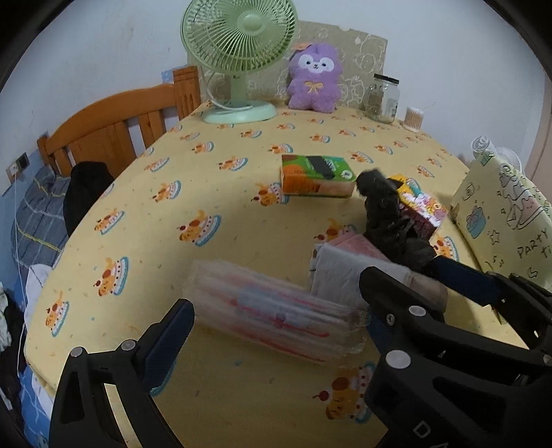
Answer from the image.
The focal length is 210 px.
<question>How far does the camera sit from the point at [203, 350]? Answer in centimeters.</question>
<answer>10.7 centimeters from the camera.</answer>
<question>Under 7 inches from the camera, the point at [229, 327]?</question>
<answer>Yes</answer>
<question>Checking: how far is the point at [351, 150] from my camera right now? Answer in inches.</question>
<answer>The depth is 11.7 inches.</answer>
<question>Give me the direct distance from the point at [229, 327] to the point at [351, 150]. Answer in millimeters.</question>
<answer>Approximately 302 millimeters.</answer>
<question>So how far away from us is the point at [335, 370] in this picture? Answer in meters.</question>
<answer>It's 0.101 meters away.</answer>
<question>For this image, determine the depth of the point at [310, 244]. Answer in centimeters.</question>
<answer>16.5 centimeters, roughly.</answer>
